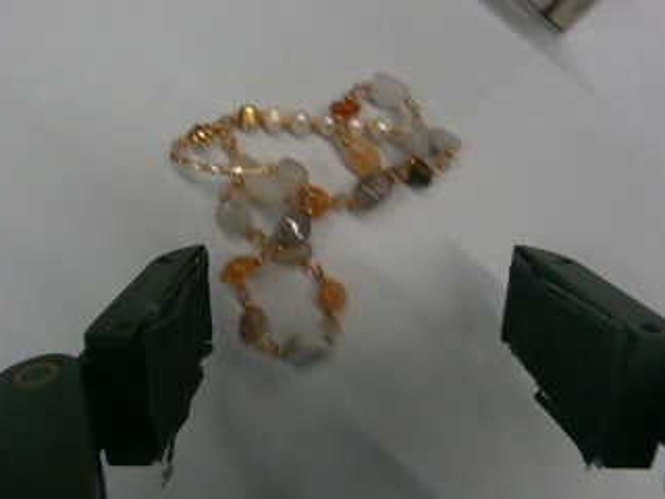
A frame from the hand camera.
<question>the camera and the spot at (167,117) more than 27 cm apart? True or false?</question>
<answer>False</answer>
